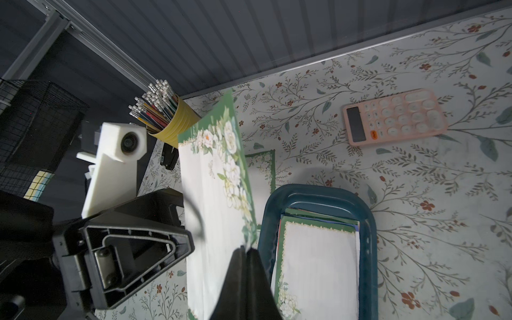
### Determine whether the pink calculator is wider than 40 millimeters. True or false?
True.

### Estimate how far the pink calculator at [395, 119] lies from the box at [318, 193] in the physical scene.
192 millimeters.

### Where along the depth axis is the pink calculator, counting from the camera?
323 millimeters.

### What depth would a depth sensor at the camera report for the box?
308 millimeters.

